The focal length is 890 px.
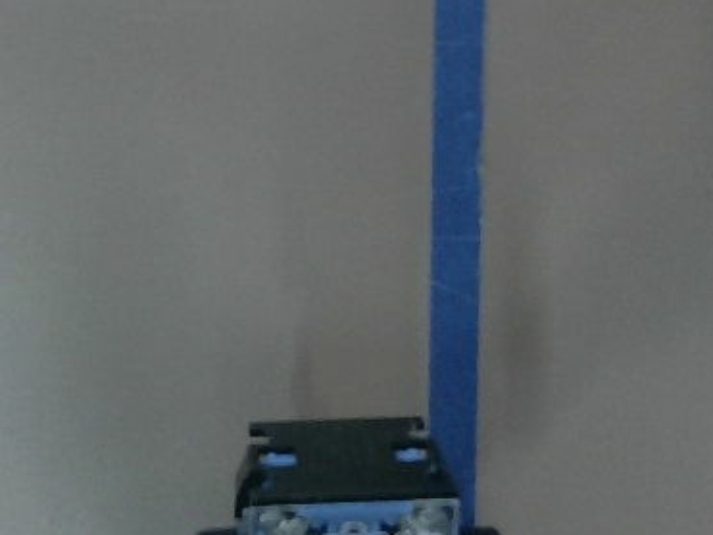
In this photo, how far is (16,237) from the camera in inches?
7.01

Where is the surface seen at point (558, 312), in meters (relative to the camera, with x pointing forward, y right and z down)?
(0.182, 0.040, 0.009)

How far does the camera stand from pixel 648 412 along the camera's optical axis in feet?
0.61

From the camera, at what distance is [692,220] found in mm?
180

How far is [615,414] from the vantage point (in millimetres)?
185

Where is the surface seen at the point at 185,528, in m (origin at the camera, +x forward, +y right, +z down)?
(0.187, -0.036, 0.055)

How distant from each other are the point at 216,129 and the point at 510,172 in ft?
0.19

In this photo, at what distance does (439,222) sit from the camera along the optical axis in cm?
17.9

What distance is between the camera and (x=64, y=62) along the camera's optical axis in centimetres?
17.4

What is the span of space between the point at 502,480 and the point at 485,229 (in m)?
0.05

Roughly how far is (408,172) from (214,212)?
40 mm

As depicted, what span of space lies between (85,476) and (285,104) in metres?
0.09

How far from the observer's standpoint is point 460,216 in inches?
7.05

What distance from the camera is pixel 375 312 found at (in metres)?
0.18

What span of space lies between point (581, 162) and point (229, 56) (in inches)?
2.82

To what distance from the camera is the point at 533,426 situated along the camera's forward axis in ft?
0.61

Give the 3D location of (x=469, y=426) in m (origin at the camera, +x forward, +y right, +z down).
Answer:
(0.184, 0.023, 0.032)

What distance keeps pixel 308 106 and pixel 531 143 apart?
0.144 feet
